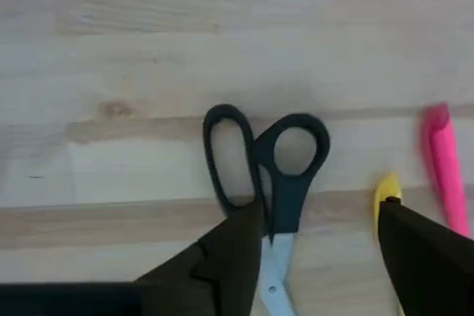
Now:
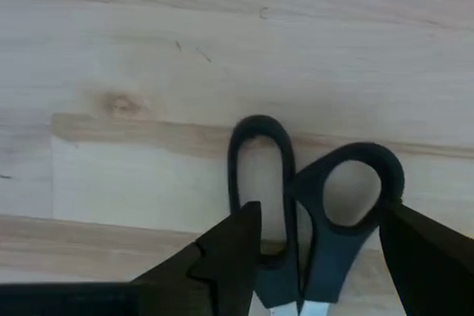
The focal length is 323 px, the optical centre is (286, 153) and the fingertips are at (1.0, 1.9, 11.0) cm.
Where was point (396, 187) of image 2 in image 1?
[325, 142]
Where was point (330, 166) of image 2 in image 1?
[277, 133]
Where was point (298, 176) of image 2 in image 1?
[255, 144]
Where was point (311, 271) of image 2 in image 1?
[275, 213]
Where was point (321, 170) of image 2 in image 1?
[271, 137]
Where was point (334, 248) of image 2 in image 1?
[289, 193]
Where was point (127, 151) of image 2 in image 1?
[128, 144]
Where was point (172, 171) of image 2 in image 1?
[163, 154]
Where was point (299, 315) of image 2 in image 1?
[272, 245]
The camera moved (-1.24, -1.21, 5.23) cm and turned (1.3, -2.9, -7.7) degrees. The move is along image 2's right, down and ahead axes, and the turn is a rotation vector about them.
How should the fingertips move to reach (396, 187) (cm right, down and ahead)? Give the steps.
Same point in image 1: (325, 142)
Lens distortion: small
Corrected for the turn = (325, 142) rotated by (-1.3, 2.9, 7.7) degrees = (342, 156)
Shift in x = 342 - 396 = -54 px
Pixels from centre = 342 - 286 = 56 px
Depth = (focal length * move right - pixels from centre * move ahead) / shift = (323 * (-1.24) - 56 * 5.23) / (-54) = (-400.52 - 292.88) / (-54) = -693.4 / (-54) = 12.8 cm
Right of the camera = (x - centre x) * depth / focal length = (396 - 286) * 12.8 / 323 = 4.4 cm
Down from the camera = (y - centre y) * depth / focal length = (187 - 153) * 12.8 / 323 = 1.3 cm
From the fingertips = (right, down, depth) - fingertips = (4.4, 1.3, 12.8) - (1.0, 1.9, 11.0) = (3.4, -0.6, 1.8) cm
If I closed now, would that point be between the fingertips? no
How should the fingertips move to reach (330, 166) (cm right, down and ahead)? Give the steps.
Same point in image 1: (277, 133)
Lens distortion: small
Corrected for the turn = (277, 133) rotated by (-1.3, 2.9, 7.7) degrees = (296, 140)
Shift in x = 296 - 330 = -34 px
Pixels from centre = 296 - 286 = 10 px
Depth = (focal length * move right - pixels from centre * move ahead) / shift = (323 * (-1.24) - 10 * 5.23) / (-34) = (-400.52 - 52.3) / (-34) = -452.82 / (-34) = 13.3 cm
Right of the camera = (x - centre x) * depth / focal length = (330 - 286) * 13.3 / 323 = 1.8 cm
Down from the camera = (y - centre y) * depth / focal length = (166 - 153) * 13.3 / 323 = 0.5 cm
From the fingertips = (right, down, depth) - fingertips = (1.8, 0.5, 13.3) - (1.0, 1.9, 11.0) = (0.8, -1.4, 2.3) cm
If I closed now, would that point be between the fingertips? no
